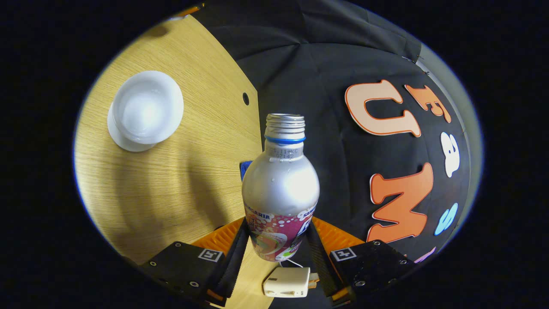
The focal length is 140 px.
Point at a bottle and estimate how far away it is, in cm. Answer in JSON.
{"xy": [281, 180], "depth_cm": 8.7}
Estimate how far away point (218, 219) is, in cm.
21.1
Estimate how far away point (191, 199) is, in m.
0.175
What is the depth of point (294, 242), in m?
0.112
